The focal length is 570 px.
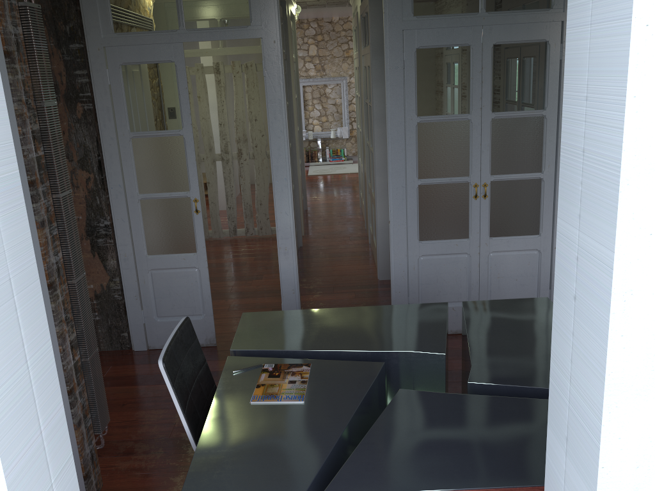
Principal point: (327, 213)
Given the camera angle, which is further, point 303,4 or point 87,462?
point 303,4

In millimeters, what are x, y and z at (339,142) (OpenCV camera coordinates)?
(256, -1539, 12276)

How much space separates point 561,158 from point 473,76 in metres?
2.94

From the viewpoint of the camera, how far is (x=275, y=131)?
383 cm

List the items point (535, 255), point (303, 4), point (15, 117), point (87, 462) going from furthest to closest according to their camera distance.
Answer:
point (303, 4) > point (535, 255) > point (87, 462) > point (15, 117)

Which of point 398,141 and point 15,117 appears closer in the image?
point 15,117

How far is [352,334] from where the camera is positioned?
9.36 ft

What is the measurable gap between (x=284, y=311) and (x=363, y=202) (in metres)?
4.51

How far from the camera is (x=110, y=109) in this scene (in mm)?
3790

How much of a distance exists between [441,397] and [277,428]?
0.66 meters

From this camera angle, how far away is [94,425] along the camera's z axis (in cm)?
275

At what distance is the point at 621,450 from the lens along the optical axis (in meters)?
1.13

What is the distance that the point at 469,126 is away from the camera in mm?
3848

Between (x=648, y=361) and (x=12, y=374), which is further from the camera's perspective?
(x=648, y=361)

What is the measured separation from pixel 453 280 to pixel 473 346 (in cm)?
148

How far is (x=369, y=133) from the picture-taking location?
5.67 metres

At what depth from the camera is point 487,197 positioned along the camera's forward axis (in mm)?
3952

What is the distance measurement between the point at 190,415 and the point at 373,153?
3.29 meters

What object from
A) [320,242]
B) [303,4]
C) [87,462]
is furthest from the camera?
[303,4]

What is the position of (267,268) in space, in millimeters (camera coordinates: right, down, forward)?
(-620, 564, 5871)

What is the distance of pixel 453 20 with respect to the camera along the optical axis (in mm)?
3654

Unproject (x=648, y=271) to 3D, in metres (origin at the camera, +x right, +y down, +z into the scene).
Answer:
(0.59, 0.11, 1.04)

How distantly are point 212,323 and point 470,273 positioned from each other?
1926mm
